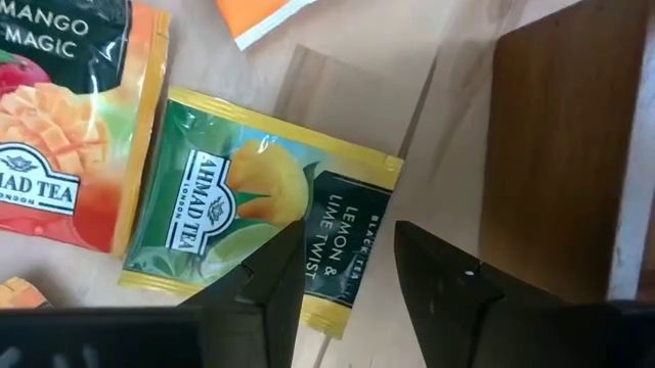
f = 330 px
* **in-hand camera vertical offset from the tool axis to the orange-red mango sachet seen at (x=67, y=134):** 0.035 m up.
* **the orange-red mango sachet seen at (x=67, y=134) offset left or right of the gripper:** 0.087 m to the left.
